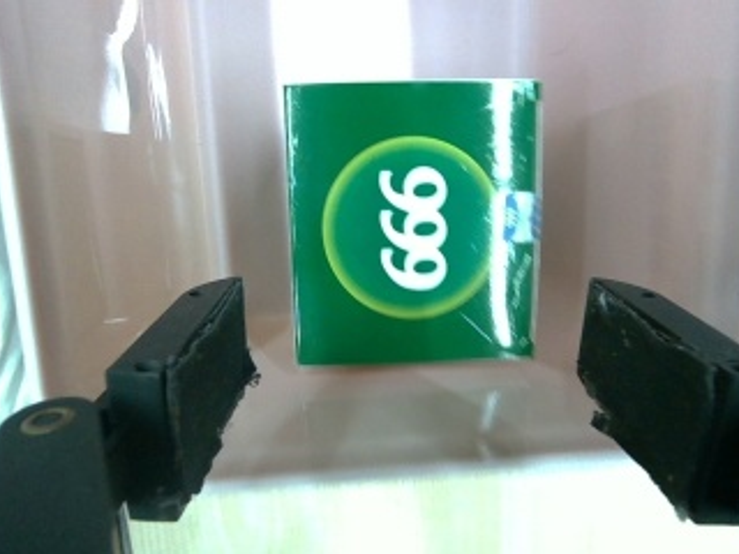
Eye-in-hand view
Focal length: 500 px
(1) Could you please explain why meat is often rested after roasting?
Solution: Resting lets the juices settle back through the meat, so less is lost when it is carved.
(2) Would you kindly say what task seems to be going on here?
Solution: The gripper seems to be reaching to pick up a small box from a see-through container, or to have just placed it there.
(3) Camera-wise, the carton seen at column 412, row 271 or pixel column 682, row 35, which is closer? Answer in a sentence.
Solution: The carton seen at column 412, row 271 is nearer the lens.
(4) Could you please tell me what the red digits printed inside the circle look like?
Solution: The digits are white, not red.
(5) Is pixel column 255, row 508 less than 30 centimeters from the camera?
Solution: yes
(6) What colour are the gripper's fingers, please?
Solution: Black.
